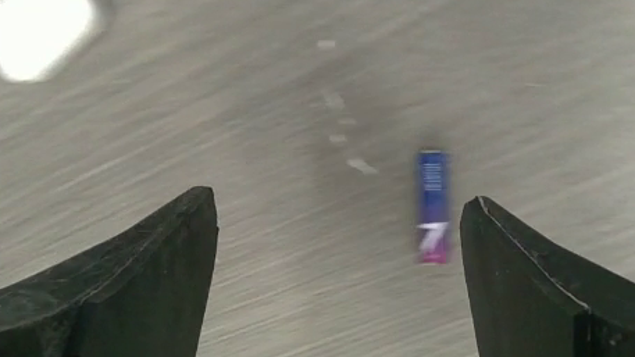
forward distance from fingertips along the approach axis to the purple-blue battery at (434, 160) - 5.6 cm
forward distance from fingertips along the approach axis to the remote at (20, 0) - 11.4 cm
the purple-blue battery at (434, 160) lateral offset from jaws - right by 3.5 cm
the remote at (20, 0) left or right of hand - left
